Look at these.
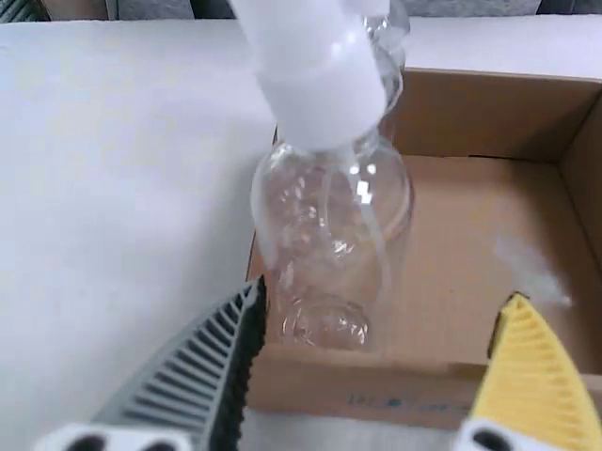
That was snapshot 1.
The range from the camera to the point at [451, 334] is 21 cm.
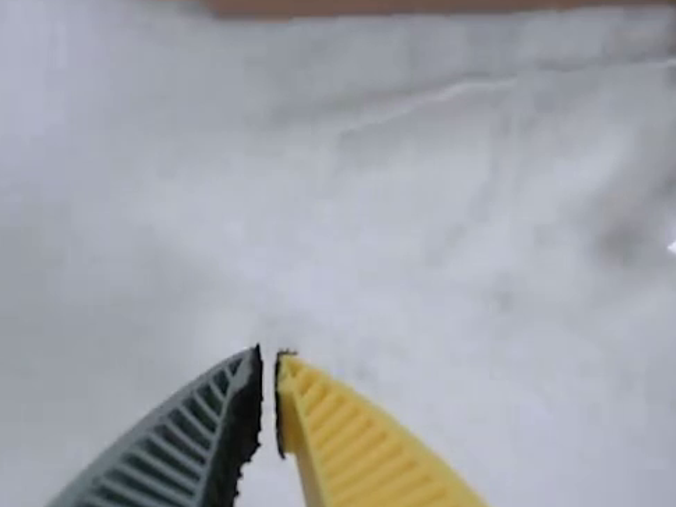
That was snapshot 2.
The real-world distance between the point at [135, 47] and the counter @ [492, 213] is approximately 12 cm.
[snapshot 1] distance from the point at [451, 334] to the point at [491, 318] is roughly 2 cm
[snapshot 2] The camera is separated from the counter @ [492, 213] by 19 cm.
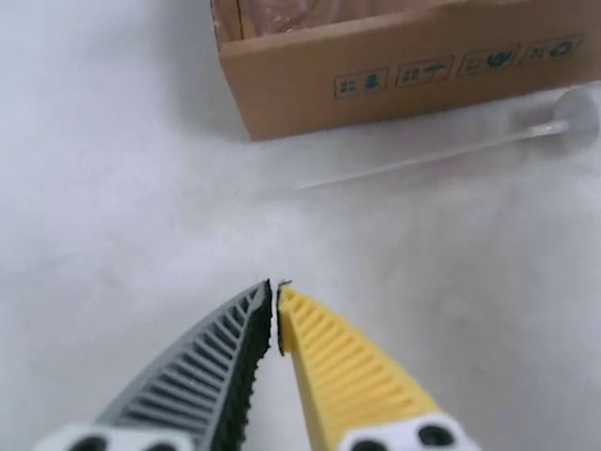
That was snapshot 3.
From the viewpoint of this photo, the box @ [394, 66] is 19 cm away.
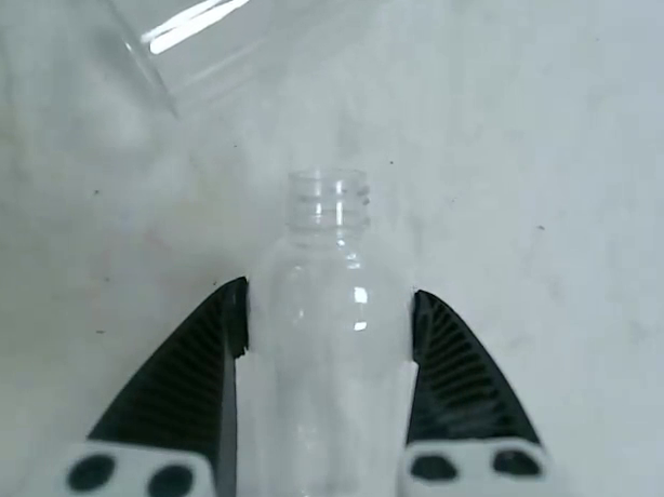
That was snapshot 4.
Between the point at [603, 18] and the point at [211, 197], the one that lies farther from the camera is the point at [603, 18].
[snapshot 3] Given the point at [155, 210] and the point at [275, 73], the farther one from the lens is the point at [155, 210].
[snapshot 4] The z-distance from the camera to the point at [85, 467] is 7 cm.
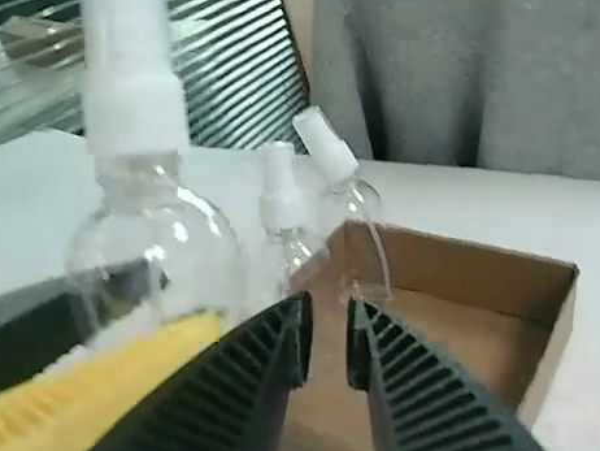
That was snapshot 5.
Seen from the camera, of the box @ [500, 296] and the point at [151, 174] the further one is the box @ [500, 296].
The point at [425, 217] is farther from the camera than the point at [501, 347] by 13 cm.
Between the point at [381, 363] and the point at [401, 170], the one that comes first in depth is the point at [381, 363].
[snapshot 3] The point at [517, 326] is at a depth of 20 cm.
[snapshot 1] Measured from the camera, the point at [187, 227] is 27 cm away.
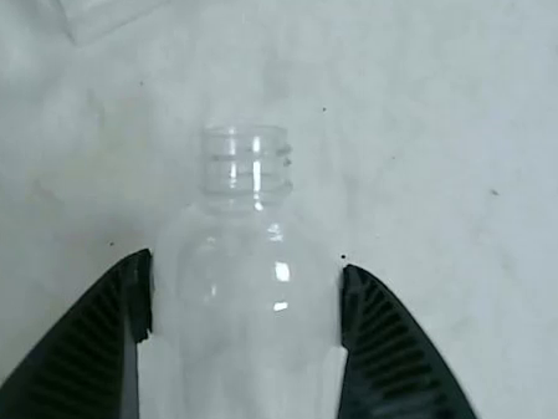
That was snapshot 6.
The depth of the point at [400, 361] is 10 cm.
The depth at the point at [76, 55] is 16 cm.
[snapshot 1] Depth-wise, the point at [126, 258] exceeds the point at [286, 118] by 14 cm.
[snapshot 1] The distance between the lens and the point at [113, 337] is 22 cm.
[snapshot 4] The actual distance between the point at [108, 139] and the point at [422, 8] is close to 13 cm.
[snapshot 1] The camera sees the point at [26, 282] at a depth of 24 cm.
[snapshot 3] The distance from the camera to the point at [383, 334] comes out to 21 cm.
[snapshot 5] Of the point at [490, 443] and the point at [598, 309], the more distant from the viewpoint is the point at [598, 309].
